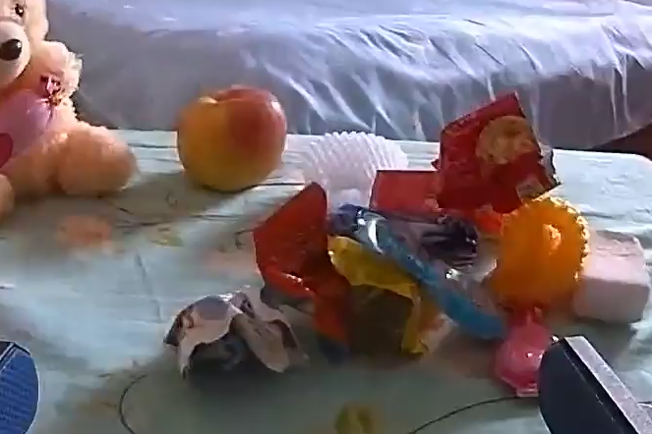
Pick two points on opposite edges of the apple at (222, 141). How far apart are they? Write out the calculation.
Real span ≈ 9.2 cm
Opposite edges: (179, 154), (287, 124)
Span in the image = √((287 − 179)² + (154 − 124)²) = 112 px
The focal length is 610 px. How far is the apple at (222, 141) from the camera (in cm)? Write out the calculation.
Distance = focal length × real span ÷ span in the image = 610 × 9.2 ÷ 112 = 50.1 cm
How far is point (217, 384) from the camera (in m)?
0.295
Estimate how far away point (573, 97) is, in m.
1.010
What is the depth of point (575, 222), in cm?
32.8
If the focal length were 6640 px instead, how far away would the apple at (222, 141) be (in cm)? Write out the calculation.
Distance = focal length × real span ÷ span in the image = 6640 × 9.2 ÷ 112 = 545.4 cm
